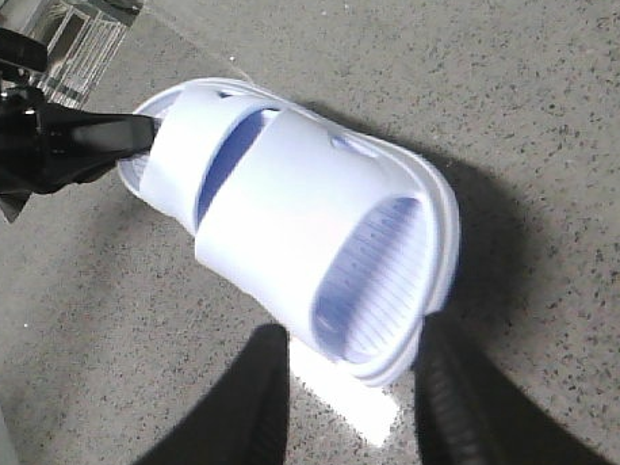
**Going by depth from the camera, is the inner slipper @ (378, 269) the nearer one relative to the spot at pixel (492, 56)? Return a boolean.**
True

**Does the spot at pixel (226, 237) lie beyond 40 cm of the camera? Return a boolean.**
False

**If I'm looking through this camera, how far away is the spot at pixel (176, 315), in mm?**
497 mm.

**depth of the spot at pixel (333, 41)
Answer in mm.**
496 mm.

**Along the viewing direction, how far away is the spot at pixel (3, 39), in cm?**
48.6 cm.

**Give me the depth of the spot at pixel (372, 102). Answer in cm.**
43.1 cm.

